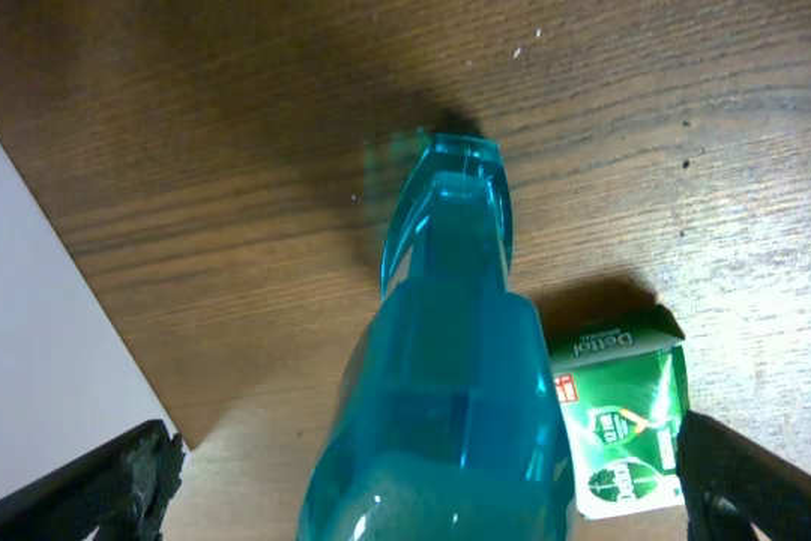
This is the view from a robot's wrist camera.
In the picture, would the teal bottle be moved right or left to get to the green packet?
right
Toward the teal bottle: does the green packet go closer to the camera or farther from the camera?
closer
